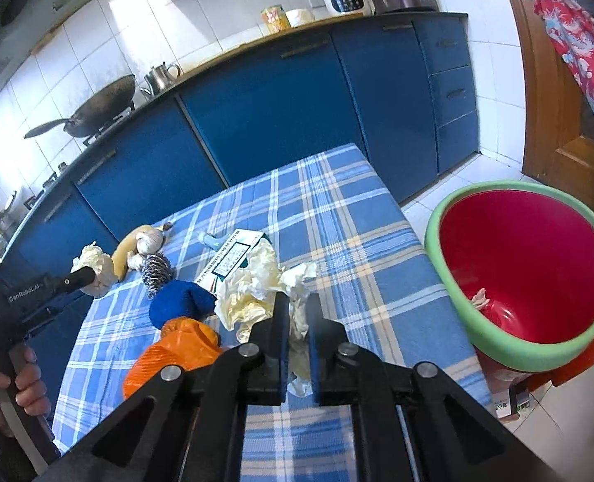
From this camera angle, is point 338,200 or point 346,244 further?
point 338,200

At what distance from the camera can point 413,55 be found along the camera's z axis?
0.668 meters

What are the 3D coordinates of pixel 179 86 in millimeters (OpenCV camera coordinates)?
(-294, -385, 499)

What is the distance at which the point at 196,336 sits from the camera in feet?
0.552

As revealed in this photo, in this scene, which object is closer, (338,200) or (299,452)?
(299,452)

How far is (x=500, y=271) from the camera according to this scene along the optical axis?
318mm

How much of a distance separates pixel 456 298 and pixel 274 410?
0.540 ft

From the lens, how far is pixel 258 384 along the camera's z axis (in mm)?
67

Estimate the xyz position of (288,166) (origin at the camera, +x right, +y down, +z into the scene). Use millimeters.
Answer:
(-14, -131, 435)

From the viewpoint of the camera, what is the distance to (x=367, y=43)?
59.9 centimetres

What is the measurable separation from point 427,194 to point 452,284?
3.315 ft

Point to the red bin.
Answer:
[522,268]

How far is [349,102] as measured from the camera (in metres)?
0.697

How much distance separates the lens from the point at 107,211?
22.63 inches

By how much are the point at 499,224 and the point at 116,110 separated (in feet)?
3.469

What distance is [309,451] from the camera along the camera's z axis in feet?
0.411

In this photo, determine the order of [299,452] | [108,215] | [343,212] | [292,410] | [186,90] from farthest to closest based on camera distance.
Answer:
1. [108,215]
2. [186,90]
3. [343,212]
4. [292,410]
5. [299,452]

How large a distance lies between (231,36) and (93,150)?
0.795 metres
